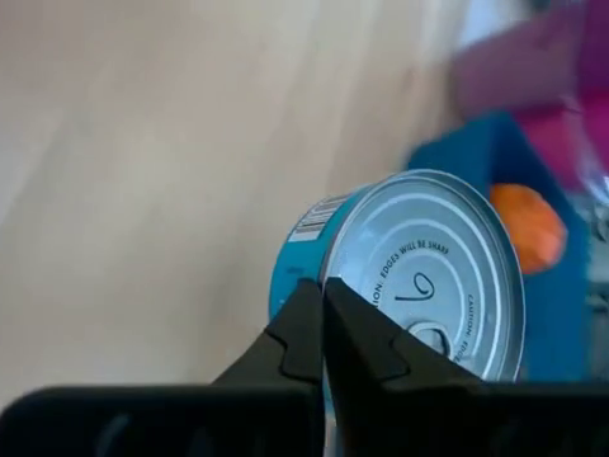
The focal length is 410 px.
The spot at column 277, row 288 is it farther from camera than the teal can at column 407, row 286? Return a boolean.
False
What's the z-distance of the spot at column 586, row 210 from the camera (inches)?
It's roughly 13.7 inches from the lens.
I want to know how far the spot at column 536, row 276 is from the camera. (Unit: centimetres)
I'd estimate 38.3 centimetres.
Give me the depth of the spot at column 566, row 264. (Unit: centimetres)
Its depth is about 37.1 centimetres.
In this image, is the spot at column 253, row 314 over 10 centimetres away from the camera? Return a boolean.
True
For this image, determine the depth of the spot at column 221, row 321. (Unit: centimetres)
About 20.1 centimetres.
